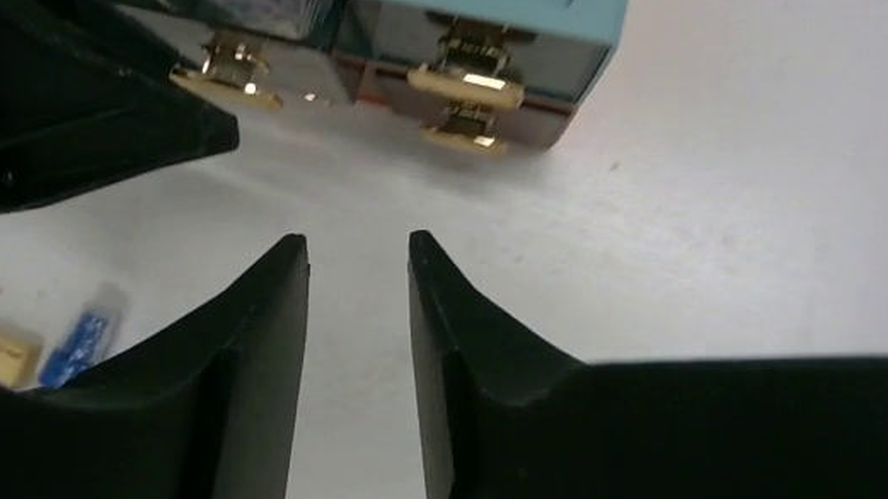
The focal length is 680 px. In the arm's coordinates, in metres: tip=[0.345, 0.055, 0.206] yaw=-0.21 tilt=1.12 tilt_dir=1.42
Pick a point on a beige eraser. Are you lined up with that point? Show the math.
Beige eraser: at (0, 358)
Going straight down, the gripper lands at: (425, 289)
Error right in the image ≈ -0.213 m
Error up in the image ≈ -0.031 m
Image right, in the arm's axes = (cos(yaw), sin(yaw)) = (cos(-0.21), sin(-0.21)) = (0.978, -0.208)
Image up, in the arm's axes = (-sin(yaw), cos(yaw)) = (0.208, 0.978)
Move = error right × image right + error up × image up = -0.213 × (0.978, -0.208) + (-0.031) × (0.208, 0.978) = (-0.215, 0.014) m
Target = tip + move = (0.345, 0.055) + (-0.215, 0.014) = (0.130, 0.069) m
Distance to move = √((-0.215)² + 0.014²) = 0.215 m
Lined up (within 0.02 m)? 0.215 ≥ 0.02, so no
